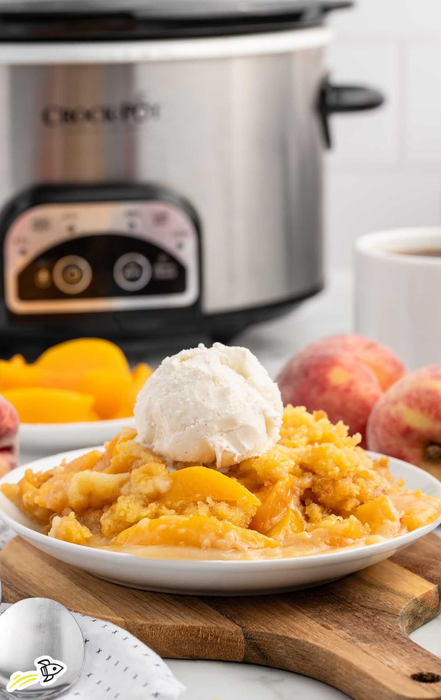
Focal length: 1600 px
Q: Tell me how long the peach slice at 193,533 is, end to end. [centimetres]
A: 6.4 cm
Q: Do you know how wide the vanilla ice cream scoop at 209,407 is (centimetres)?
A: 6.2 cm
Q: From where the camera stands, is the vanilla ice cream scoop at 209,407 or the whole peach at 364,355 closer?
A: The vanilla ice cream scoop
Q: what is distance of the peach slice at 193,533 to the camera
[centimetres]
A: 63.6 cm
